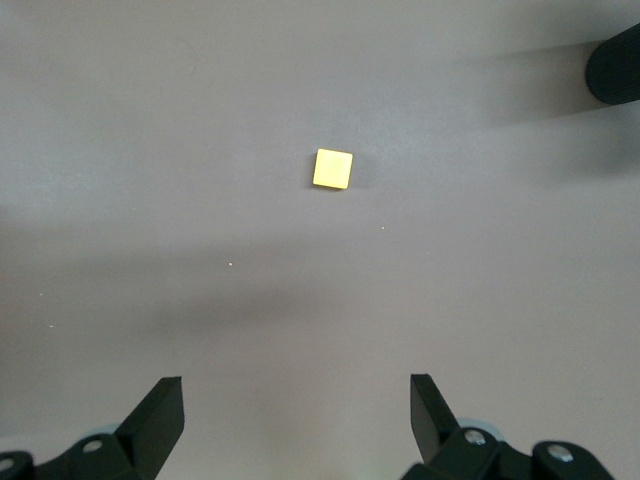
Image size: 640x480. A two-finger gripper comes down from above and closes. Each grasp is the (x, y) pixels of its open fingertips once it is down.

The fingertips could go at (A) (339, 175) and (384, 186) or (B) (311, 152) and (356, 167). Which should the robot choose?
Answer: B

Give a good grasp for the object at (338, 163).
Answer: [[309, 165], [355, 173]]

